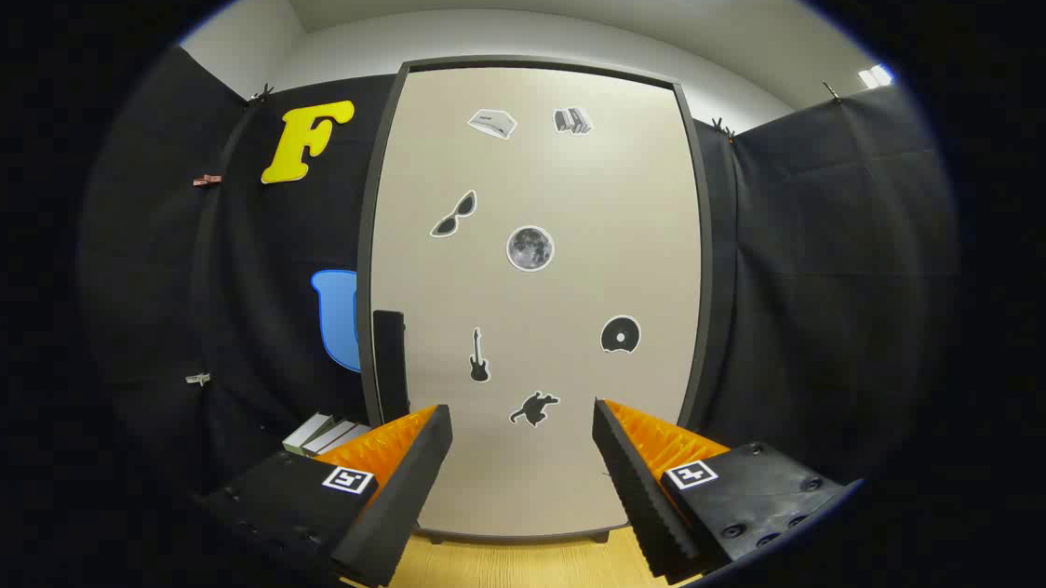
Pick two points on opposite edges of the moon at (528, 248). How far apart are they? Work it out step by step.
Real size ≈ 4.6 cm
Opposite edges: (506, 248), (554, 248)
Apparent size = 554 - 506 = 48 px
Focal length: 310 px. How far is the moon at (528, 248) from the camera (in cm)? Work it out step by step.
Depth = focal length × real size / apparent size = 310 × 4.6 / 48 = 29.7 cm
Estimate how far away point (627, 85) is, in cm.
30.6
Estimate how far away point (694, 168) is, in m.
0.309
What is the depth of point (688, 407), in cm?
30.3
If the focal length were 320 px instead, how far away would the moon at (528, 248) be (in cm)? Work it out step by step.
Depth = focal length × real size / apparent size = 320 × 4.6 / 48 = 30.7 cm
